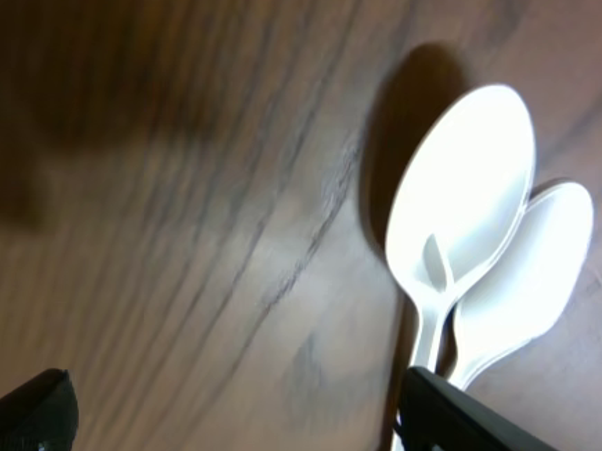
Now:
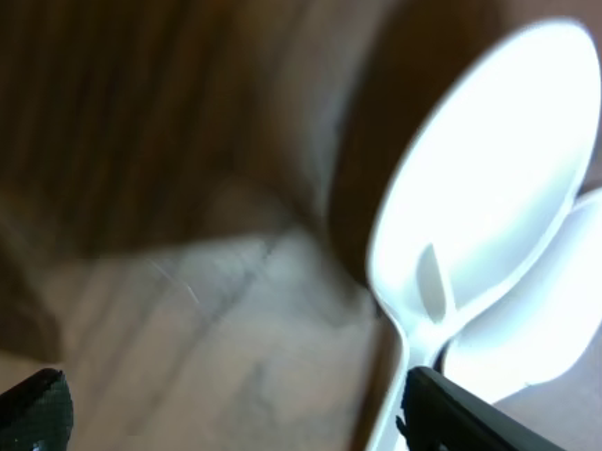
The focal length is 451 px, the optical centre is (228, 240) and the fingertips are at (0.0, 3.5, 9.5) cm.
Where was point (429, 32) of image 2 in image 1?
[414, 92]
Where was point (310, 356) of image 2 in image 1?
[349, 324]
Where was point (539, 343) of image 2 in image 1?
[525, 306]
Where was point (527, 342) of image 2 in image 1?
[516, 306]
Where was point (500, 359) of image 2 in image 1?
[499, 317]
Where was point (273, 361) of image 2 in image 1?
[321, 329]
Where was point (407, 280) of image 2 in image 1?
[417, 261]
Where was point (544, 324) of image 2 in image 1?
[527, 290]
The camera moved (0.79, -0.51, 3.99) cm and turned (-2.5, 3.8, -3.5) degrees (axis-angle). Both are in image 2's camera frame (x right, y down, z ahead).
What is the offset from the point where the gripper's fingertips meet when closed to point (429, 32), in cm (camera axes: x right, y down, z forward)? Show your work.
Same point in image 1: (414, 92)
Lens distortion: small
With the camera's turn undone = (414, 92) rotated by (2.5, -3.8, 3.5) degrees = (391, 85)
Disparity in y = 85 - 32 = 53 px
Pixels from centre = 85 - 240 = -155 px
Depth = (focal length * move down - pixels from centre * move ahead) / disparity = (451 * (-0.51) - (-155) * 3.99) / 53 = (-230.01 - (-618.45)) / 53 = 388.44 / 53 = 7.3 cm
Right of the camera = (x - centre x) * depth / focal length = (429 - 228) * 7.3 / 451 = 3.3 cm
Down from the camera = (y - centre y) * depth / focal length = (32 - 240) * 7.3 / 451 = -3.4 cm
From the fingertips = (right, down, depth) - fingertips = (3.3, -3.4, 7.3) - (0.0, 3.5, 9.5) = (3.3, -6.9, -2.2) cm
Between the fingers? no
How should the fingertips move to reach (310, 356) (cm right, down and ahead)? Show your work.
Same point in image 1: (349, 324)
Lens distortion: small
With the camera's turn undone = (349, 324) rotated by (2.5, -3.8, 3.5) degrees = (312, 309)
Disparity in y = 309 - 356 = -47 px
Pixels from centre = 309 - 240 = 69 px
Depth = (focal length * move down - pixels from centre * move ahead) / disparity = (451 * (-0.51) - 69 * 3.99) / (-47) = (-230.01 - 275.31) / (-47) = -505.32 / (-47) = 10.8 cm
Right of the camera = (x - centre x) * depth / focal length = (310 - 228) * 10.8 / 451 = 2.0 cm
Down from the camera = (y - centre y) * depth / focal length = (356 - 240) * 10.8 / 451 = 2.8 cm
From the fingertips = (right, down, depth) - fingertips = (2.0, 2.8, 10.8) - (0.0, 3.5, 9.5) = (2.0, -0.7, 1.3) cm
Between the fingers? maybe
